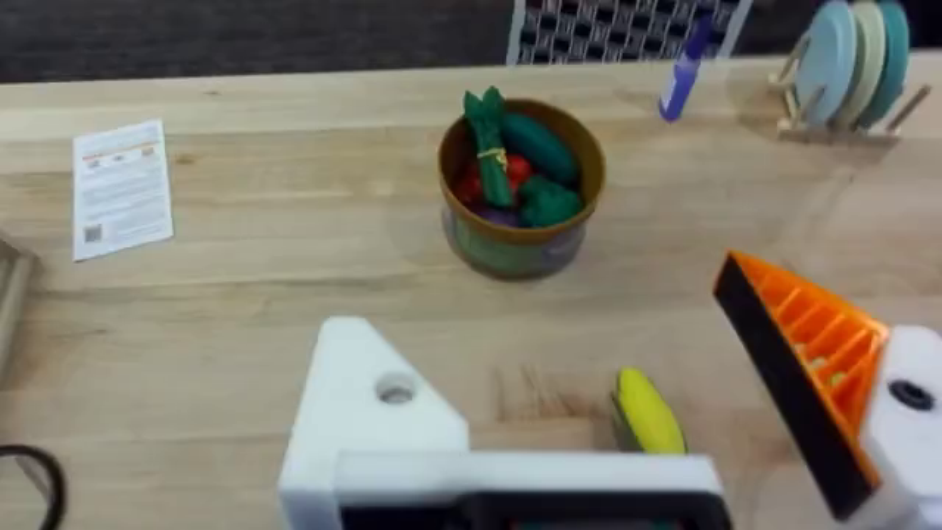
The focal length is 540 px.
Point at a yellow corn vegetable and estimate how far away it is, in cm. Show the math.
Pixel: (648, 412)
Edges: (627, 426), (666, 403)
Span in pixels = √((666 − 627)² + (426 − 403)²) = 45 px
Actual span ≈ 3.8 cm
Distance = focal length × actual span ÷ span in pixels = 540 × 3.8 ÷ 45 = 45.6 cm
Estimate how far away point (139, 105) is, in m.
0.682
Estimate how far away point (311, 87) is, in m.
0.696
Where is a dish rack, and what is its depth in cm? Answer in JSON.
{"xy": [842, 136], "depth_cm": 63.5}
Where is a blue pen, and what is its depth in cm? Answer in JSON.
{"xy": [688, 66], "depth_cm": 60.8}
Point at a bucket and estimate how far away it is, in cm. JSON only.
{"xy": [518, 184], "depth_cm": 51.6}
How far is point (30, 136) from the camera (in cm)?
65.6
